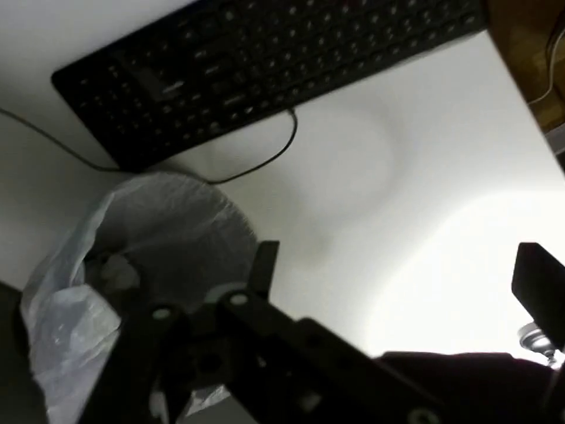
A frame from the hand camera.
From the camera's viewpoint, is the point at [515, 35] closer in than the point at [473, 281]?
nope

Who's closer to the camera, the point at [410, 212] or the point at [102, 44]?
point at [102, 44]

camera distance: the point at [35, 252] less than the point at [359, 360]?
nope

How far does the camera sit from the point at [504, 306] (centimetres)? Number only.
76.1

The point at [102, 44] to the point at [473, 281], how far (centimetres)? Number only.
64.4

